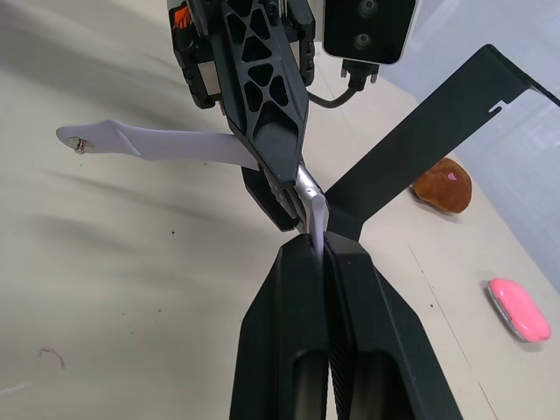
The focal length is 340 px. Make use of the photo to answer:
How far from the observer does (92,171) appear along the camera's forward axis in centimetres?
19.8

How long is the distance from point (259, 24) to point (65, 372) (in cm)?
15.0

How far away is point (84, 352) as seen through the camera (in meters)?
0.141

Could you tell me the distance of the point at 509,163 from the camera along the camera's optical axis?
2.799 feet

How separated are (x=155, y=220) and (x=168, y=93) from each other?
0.137 metres

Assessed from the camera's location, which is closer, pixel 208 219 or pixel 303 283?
pixel 303 283

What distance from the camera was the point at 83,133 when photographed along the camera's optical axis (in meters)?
0.128

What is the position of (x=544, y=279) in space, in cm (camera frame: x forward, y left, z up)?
(58.0, -45.0, -12.3)

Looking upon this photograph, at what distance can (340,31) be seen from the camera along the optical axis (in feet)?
0.552

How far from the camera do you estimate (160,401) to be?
146mm

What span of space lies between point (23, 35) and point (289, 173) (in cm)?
24.8

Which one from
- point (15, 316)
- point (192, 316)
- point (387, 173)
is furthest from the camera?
point (387, 173)

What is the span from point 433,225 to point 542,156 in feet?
1.855

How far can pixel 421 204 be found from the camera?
0.466m

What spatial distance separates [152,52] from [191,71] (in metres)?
0.214

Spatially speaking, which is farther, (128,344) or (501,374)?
(501,374)

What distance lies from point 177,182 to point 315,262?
173 mm

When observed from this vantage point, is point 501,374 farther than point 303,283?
Yes

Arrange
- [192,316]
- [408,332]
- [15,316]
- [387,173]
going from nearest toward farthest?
[408,332], [15,316], [192,316], [387,173]

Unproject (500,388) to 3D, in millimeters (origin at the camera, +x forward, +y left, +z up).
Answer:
(296, -191, -158)

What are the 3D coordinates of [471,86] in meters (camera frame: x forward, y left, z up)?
(0.199, -0.111, 0.071)

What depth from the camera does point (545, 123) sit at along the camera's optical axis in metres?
0.805

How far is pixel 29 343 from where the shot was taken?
13.2cm
